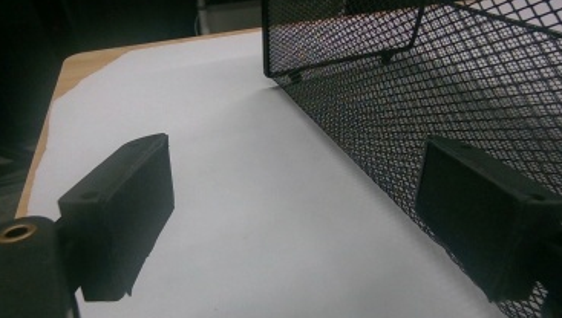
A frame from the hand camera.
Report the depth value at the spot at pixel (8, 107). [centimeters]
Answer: Looks like 112.7 centimeters.
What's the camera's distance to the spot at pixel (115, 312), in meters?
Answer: The camera is 0.141 meters from the spot at pixel (115, 312).
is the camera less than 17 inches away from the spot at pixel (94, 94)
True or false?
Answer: true
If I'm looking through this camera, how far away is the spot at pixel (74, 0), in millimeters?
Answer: Roughly 1159 millimeters from the viewpoint.
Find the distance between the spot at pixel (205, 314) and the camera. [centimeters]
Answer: Estimated at 14.1 centimeters.
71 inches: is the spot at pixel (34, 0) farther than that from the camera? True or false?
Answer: false
